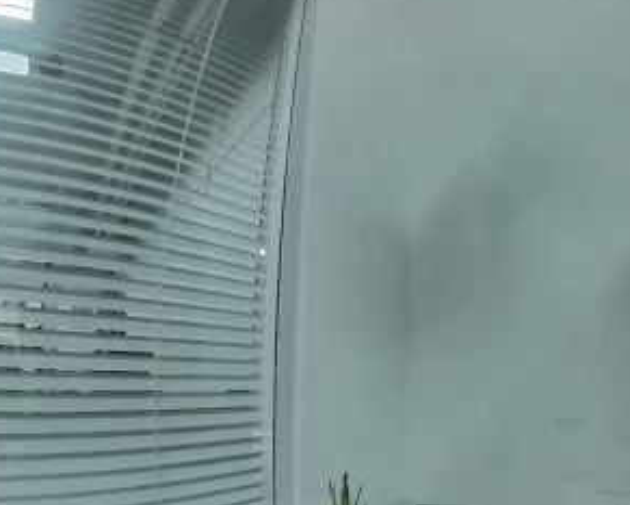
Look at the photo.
**I'd like to know the distance between the spot at column 416, row 291 and the spot at column 527, row 417. I need it in cm.**
Roughly 33.8 cm.

**Need depth of the spot at column 250, row 276 from the camera. I need it in cm.**
Roughly 50.0 cm.

**Compare the depth of the spot at column 527, row 417 and the spot at column 525, row 122. Which is farther?**
The spot at column 525, row 122.

**Find the distance between the spot at column 440, row 170 and the spot at column 250, row 276. I need it in cm.**
Roughly 48.0 cm.

**When you look at this picture and think about how far things are from the camera, which would you say is nearer, the spot at column 440, row 170 or the spot at column 423, row 367?**
The spot at column 423, row 367.

**The spot at column 416, row 291 vs the spot at column 509, row 289: is the first one farther from the camera? (yes/no)**
Yes.

